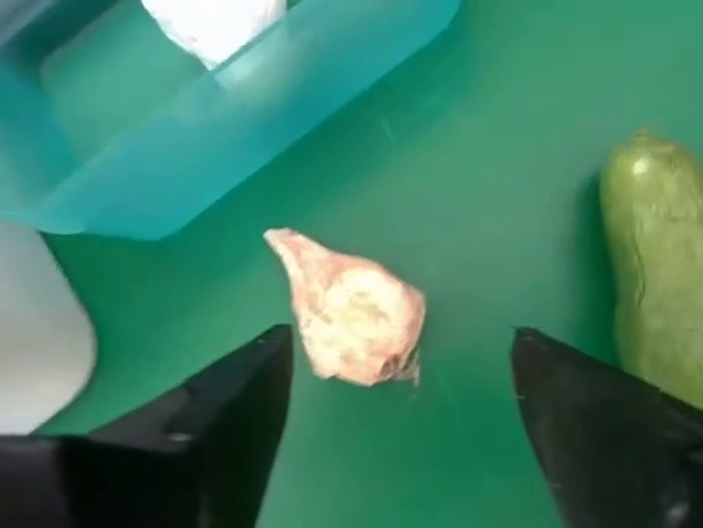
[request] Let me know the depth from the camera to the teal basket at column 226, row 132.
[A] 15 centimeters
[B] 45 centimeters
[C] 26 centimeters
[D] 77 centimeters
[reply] A
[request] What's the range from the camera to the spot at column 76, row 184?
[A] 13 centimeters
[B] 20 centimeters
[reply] A
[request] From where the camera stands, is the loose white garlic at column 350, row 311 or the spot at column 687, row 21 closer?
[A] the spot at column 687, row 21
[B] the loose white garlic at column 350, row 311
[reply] B
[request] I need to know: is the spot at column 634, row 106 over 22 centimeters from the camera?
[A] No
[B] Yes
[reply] A
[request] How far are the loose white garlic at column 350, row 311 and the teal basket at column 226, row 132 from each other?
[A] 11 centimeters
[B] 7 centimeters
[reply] B
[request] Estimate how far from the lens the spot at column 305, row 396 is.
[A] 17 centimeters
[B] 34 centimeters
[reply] A
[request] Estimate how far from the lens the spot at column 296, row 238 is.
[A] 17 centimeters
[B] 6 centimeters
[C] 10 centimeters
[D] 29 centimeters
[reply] A
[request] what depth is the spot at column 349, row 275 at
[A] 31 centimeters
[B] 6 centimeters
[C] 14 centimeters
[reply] C
